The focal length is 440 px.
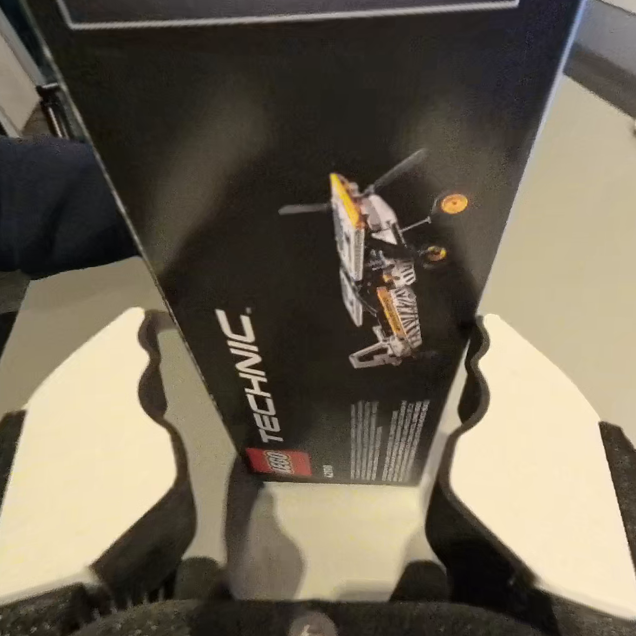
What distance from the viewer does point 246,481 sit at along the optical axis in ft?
0.784

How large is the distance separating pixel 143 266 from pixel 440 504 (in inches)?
15.09

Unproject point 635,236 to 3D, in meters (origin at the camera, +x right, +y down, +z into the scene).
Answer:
(0.213, -0.053, 0.299)

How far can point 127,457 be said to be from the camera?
0.074 meters

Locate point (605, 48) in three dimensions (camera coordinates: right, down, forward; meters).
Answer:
(0.305, -0.284, 0.481)

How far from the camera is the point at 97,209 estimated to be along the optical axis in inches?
15.43

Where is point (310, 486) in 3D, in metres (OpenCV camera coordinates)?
(-0.004, 0.091, 0.230)

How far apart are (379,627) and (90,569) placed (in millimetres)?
39

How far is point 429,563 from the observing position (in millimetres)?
188

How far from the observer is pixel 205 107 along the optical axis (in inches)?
3.14

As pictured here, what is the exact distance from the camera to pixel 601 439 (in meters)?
0.083

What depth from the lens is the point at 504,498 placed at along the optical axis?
0.230ft

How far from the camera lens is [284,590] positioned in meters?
0.199

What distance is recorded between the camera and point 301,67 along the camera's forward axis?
7.5 centimetres

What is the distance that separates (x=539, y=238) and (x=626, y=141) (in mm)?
139
